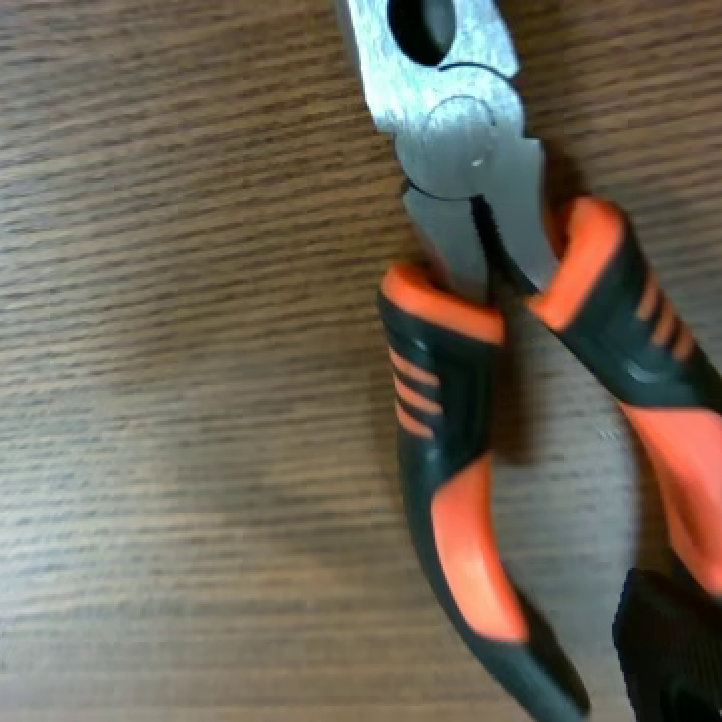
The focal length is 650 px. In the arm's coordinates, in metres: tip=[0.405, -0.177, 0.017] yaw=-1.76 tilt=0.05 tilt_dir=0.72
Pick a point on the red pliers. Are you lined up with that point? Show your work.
Red pliers: pixel (434, 53)
Spot straight below the gripper: (306, 489)
Offset right in the picture ≈ 0.016 m
Offset up in the picture ≈ 0.073 m
Picture right, in the arm's axes = (cos(yaw), sin(yaw)) = (cos(-1.76), sin(-1.76)) = (-0.188, -0.982)
Picture up, in the arm's axes = (-sin(yaw), cos(yaw)) = (0.982, -0.188)
Move = offset right · picture right + offset up · picture up = 0.016 · (-0.188, -0.982) + 0.073 · (0.982, -0.188) = (0.069, -0.029) m
Target = tip + move = (0.405, -0.177) + (0.069, -0.029) = (0.474, -0.206) m
Length of the move = √(0.069² + (-0.029)²) = 0.075 m
Lined up (within 0.02 m)? 0.075 ≥ 0.02, so no
